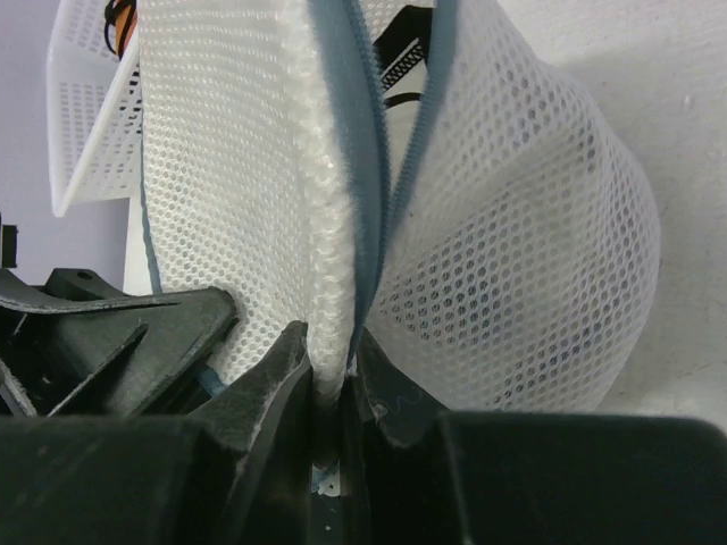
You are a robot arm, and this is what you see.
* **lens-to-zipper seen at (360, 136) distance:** 100 millimetres
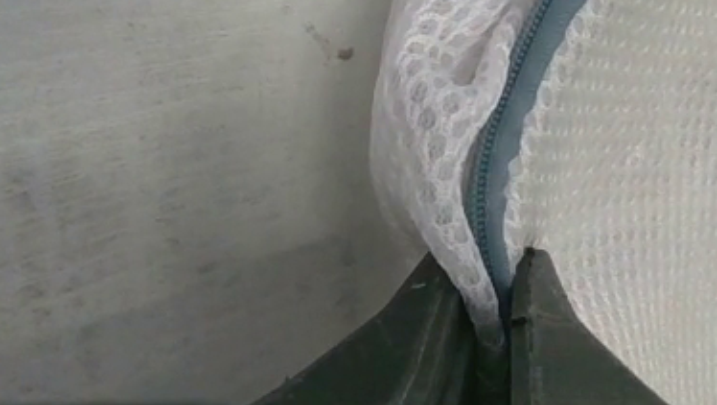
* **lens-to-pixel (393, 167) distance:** 124 millimetres
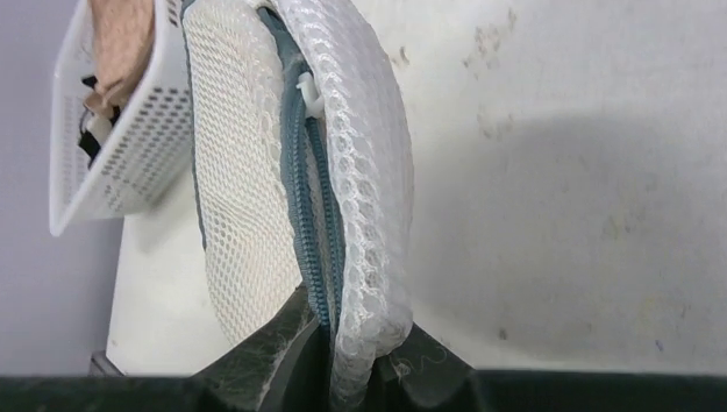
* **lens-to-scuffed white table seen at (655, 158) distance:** 212 millimetres
